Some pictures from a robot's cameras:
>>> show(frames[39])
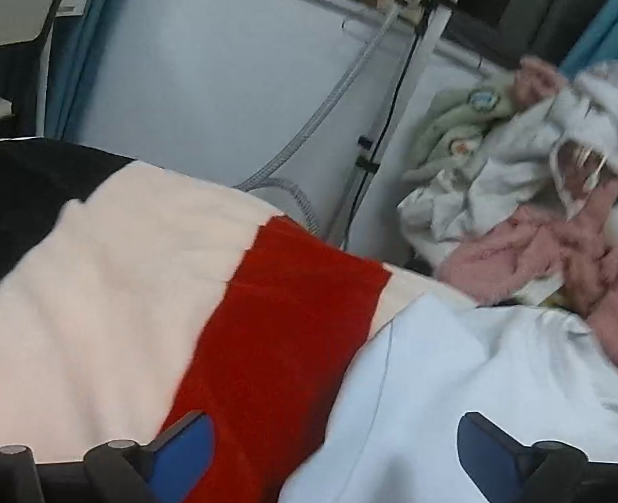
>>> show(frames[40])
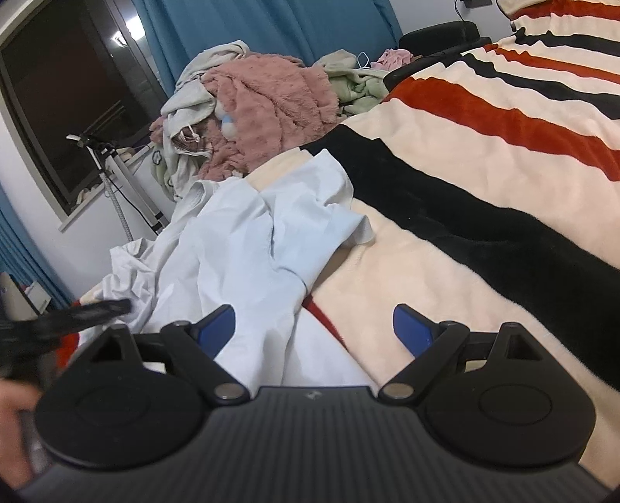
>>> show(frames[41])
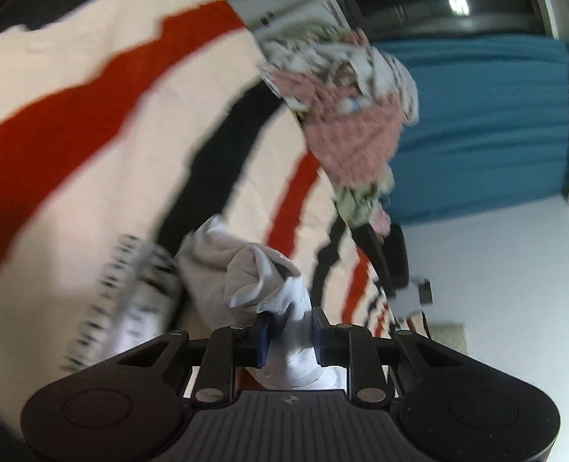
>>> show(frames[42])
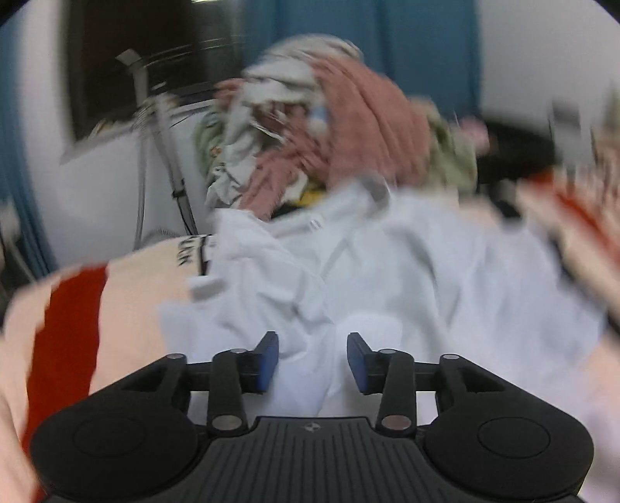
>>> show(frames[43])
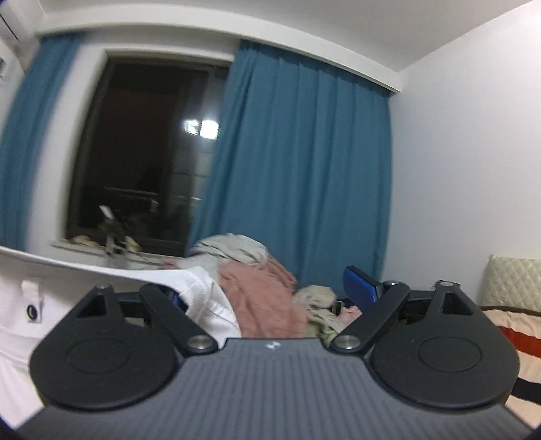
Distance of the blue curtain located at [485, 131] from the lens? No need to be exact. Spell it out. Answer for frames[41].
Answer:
One hundred forty-four centimetres
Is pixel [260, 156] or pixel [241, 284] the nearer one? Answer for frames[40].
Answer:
Pixel [241, 284]
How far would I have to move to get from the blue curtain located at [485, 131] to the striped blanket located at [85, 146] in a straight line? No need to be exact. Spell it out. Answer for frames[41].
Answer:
Two hundred eight centimetres
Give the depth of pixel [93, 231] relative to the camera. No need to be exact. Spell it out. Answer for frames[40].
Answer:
One hundred thirty-four centimetres
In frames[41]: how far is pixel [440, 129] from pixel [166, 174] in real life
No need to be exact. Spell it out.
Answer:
One hundred eighty-two centimetres
